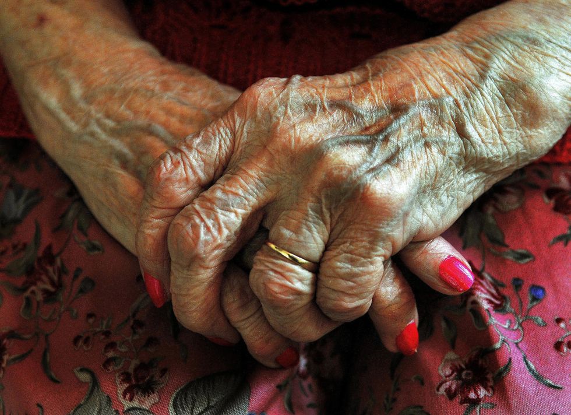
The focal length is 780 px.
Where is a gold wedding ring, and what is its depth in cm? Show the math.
Location: (294, 258)
Edge pixels: (265, 243), (317, 269)
Apparent size = √((317 − 265)² + (269 − 243)²) = 58 px
True size ≈ 1.9 cm
Distance from the camera = focal length × true size ÷ apparent size = 780 × 1.9 ÷ 58 = 25.6 cm
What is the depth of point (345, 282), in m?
0.255
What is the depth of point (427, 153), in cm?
26.4
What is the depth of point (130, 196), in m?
0.297
